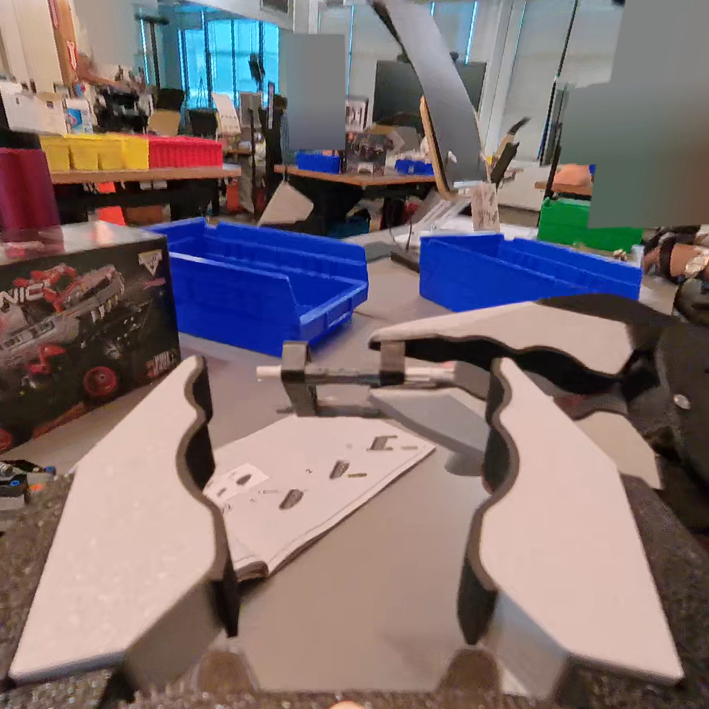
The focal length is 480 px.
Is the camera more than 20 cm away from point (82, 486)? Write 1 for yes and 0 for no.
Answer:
0
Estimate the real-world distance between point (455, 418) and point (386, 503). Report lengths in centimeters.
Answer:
22.0 cm.
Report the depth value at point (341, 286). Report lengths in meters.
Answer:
0.711 m.
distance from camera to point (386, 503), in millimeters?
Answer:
348 mm.
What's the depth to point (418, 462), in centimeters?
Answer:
39.8 cm.
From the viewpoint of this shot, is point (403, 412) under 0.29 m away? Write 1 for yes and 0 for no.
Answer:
1
